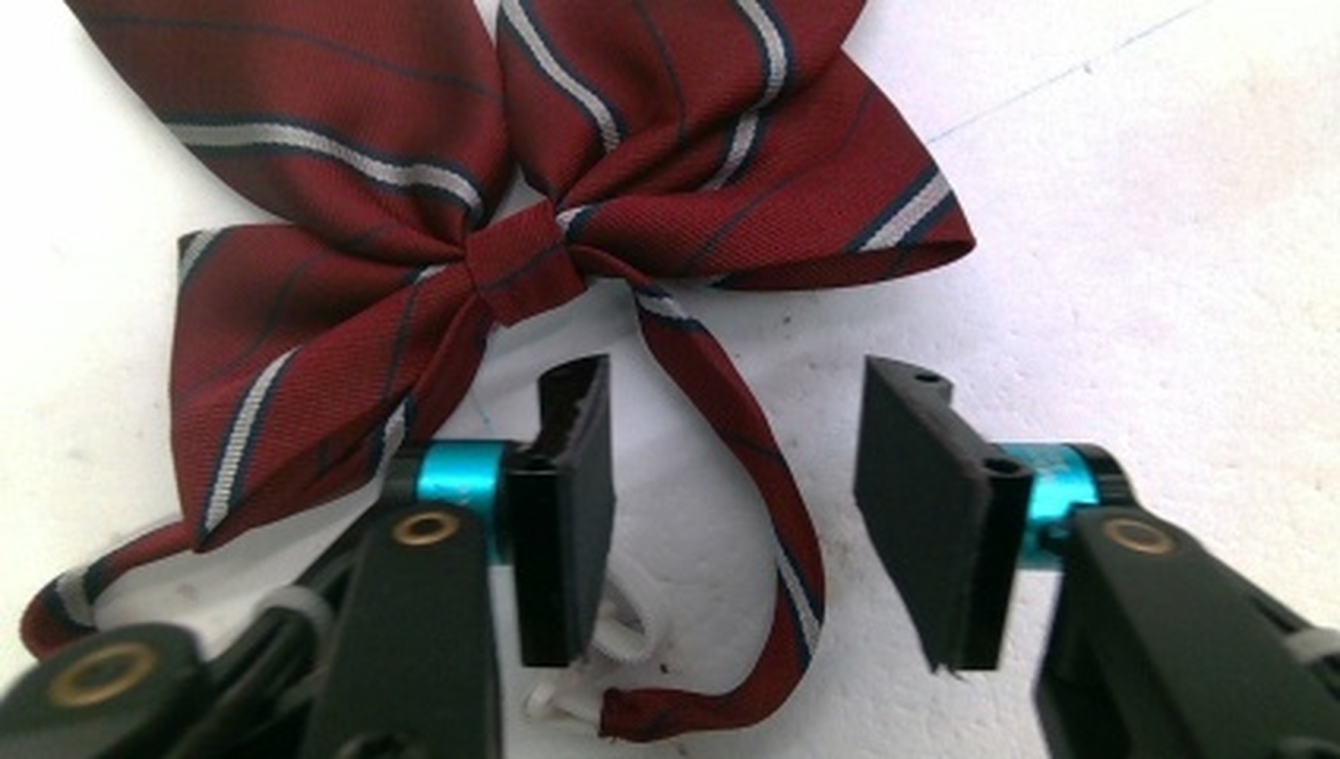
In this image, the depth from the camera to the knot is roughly 11.4 cm.
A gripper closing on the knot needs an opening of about 1.7 cm.
